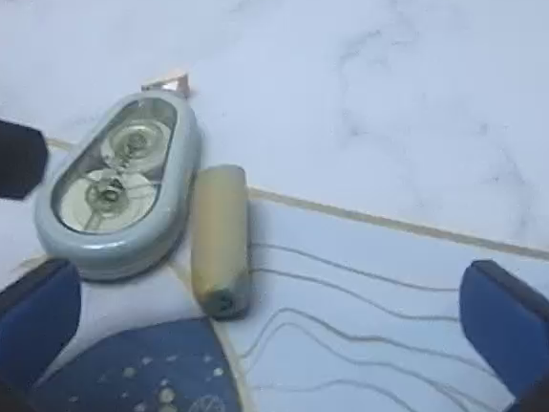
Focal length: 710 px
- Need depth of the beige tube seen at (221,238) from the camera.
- 21.2 centimetres.
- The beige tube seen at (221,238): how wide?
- 1.9 centimetres.
